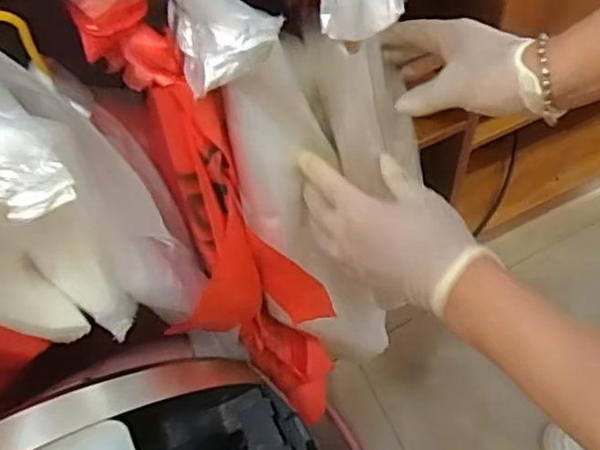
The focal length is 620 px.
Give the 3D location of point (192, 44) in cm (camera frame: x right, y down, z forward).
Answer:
(-5.2, -9.4, 33.5)

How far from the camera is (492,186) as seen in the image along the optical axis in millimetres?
967

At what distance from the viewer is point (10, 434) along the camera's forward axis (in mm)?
397

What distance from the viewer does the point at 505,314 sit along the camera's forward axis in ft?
1.112

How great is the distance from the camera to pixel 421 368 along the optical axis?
903mm

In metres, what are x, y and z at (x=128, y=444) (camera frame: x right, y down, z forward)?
(-0.100, 0.134, 0.399)

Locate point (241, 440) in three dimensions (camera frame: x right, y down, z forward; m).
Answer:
(-0.040, 0.163, 0.483)

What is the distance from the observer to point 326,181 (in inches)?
16.60

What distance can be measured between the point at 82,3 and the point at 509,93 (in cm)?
24.8

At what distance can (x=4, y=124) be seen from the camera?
0.282m

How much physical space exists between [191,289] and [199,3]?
182 mm

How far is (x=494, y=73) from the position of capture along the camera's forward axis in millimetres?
386

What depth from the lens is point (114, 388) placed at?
0.421m

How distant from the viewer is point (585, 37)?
35.5cm
